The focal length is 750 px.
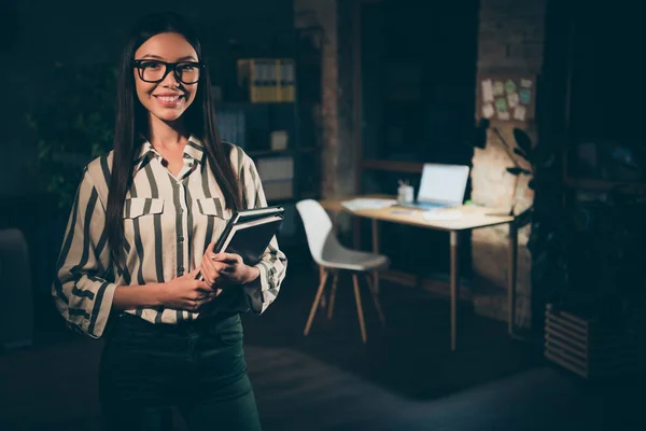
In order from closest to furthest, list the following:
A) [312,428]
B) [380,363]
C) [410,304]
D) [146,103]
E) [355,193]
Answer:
[146,103] < [312,428] < [380,363] < [410,304] < [355,193]

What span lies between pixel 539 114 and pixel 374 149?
1963mm

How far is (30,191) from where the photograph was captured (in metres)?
6.10

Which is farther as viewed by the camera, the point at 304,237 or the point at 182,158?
the point at 304,237

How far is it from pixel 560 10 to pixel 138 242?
3820 millimetres

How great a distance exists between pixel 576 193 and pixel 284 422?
2.48 meters

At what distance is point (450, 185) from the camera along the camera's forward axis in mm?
5152

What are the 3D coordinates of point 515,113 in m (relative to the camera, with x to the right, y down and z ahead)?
(1.24, -0.66, 4.84)

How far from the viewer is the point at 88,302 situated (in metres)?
1.58

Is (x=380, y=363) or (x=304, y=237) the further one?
(x=304, y=237)

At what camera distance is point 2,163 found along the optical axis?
5953mm

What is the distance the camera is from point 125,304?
61.9 inches

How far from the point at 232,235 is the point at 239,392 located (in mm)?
346

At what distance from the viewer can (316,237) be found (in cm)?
479

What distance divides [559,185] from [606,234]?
54 cm

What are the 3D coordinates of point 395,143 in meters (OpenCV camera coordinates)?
(0.61, -0.60, 6.29)

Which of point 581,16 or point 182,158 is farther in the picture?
point 581,16

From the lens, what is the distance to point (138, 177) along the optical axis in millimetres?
1647

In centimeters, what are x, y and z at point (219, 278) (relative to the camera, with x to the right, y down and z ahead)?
(-21, 13, 154)

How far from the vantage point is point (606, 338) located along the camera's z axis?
13.3 ft

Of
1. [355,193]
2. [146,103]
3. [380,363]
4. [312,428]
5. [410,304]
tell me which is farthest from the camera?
[355,193]

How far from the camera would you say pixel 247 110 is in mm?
6602

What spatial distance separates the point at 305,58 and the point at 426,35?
114 centimetres
